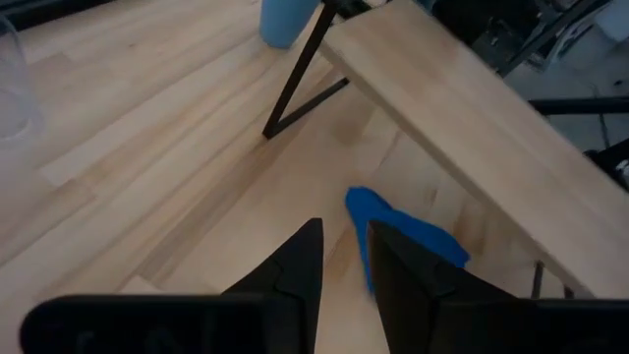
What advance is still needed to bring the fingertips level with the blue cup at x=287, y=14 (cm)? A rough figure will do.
37 cm
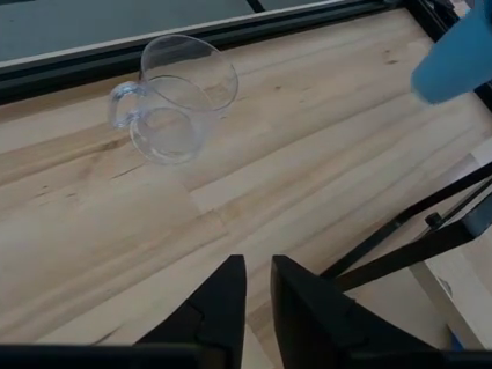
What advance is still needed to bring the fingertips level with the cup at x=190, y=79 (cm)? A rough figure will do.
26 cm
